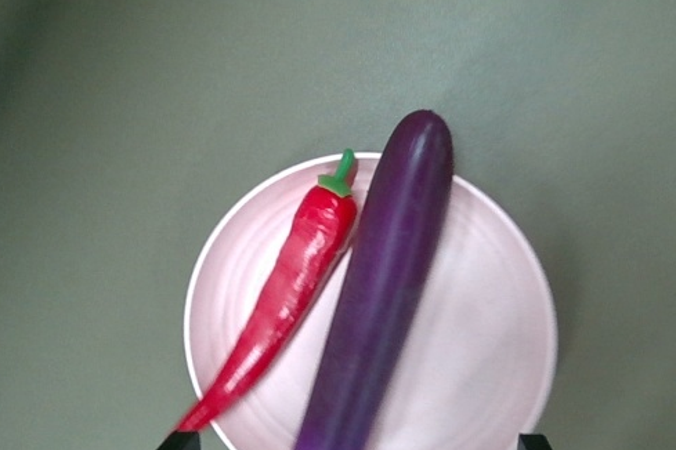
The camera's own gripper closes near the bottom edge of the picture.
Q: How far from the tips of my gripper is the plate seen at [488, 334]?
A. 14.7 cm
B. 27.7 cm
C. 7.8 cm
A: A
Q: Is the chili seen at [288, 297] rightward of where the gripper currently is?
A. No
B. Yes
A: A
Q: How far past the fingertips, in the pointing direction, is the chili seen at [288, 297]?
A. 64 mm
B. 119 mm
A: B
